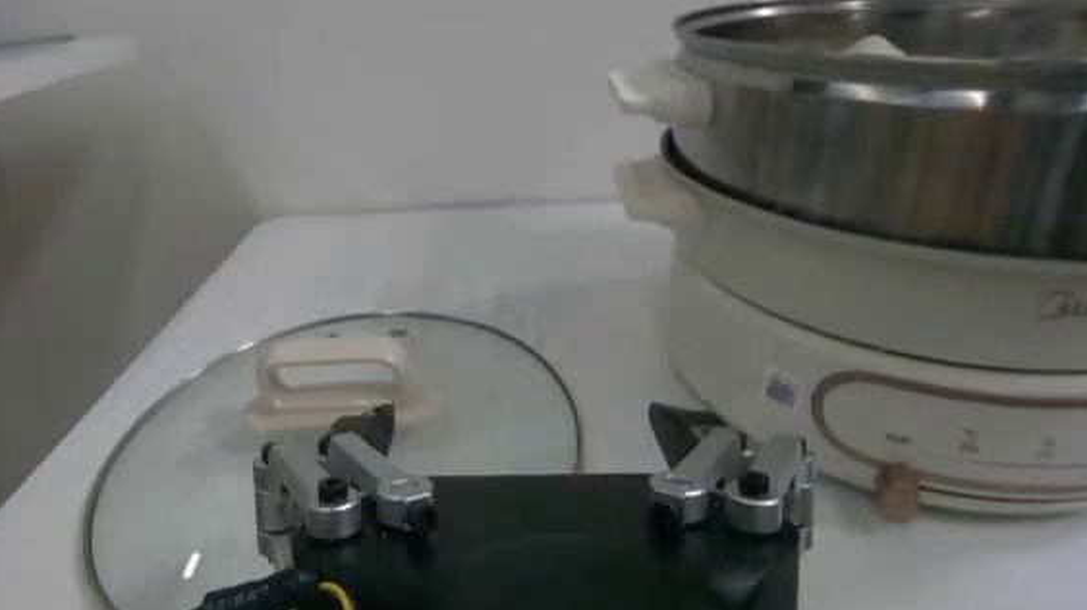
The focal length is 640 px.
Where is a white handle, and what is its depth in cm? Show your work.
Position in the image: (659, 91)
Opposite edges: (613, 93), (711, 93)
Span in pixels = 711 − 613 = 98 px
True span ≈ 5.1 cm
Distance from the camera = focal length × true span ÷ span in pixels = 640 × 5.1 ÷ 98 = 33.3 cm
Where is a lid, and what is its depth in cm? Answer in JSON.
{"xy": [487, 419], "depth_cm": 39.8}
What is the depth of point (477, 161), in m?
0.702
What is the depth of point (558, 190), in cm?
71.4
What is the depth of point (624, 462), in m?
0.363
